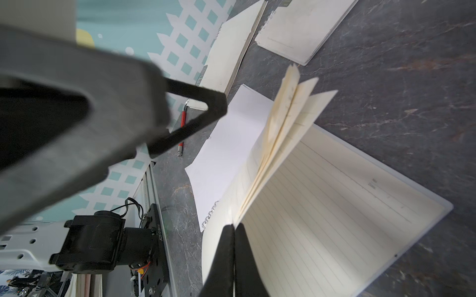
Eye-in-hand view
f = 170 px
In order to align with the notebook at [301, 24], should the arm translate left or right?
right
Is the gripper going to be short of the notebook at [301, 24] even after moving 20 cm in the direction it points?
Yes
Gripper-frame vertical error to the notebook at [301, 24]? Measure in cm. No need to be exact. Leave out the unit. Positive means down.
-13
